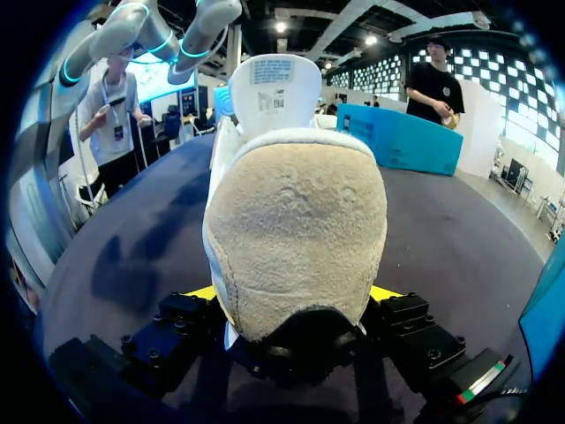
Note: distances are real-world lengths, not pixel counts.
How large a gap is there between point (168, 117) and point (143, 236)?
3.27 meters

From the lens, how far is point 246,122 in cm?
13.1

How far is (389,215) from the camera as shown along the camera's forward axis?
0.23 metres

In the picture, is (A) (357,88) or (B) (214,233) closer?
(B) (214,233)

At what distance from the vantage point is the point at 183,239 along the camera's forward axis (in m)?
0.18

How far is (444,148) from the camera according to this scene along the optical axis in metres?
0.36

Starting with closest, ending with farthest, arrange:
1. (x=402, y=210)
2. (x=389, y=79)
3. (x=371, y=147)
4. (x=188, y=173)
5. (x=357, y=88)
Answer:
(x=402, y=210) < (x=188, y=173) < (x=371, y=147) < (x=389, y=79) < (x=357, y=88)

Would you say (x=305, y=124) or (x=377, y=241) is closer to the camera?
(x=377, y=241)

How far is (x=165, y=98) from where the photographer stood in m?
2.88

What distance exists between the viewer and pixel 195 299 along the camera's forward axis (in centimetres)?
7.2

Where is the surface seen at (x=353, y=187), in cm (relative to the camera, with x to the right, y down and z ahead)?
(1.8, -0.9, 5.5)

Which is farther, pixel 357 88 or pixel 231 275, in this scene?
pixel 357 88

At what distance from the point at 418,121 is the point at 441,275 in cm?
35.8

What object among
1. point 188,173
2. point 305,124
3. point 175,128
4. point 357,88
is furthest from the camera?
point 357,88

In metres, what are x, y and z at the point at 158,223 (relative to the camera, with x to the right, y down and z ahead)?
(-0.182, 0.009, 0.199)

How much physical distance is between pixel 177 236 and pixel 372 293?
0.20m

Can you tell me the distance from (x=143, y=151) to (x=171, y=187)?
7.581 feet

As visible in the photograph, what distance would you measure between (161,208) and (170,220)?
0.04 metres

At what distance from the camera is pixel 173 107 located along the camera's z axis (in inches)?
124.29

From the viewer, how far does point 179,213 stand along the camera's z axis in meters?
0.22

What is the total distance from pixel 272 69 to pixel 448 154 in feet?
1.75

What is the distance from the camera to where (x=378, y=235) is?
6.1cm

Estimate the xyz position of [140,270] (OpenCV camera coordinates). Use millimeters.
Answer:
(-157, 55, 135)
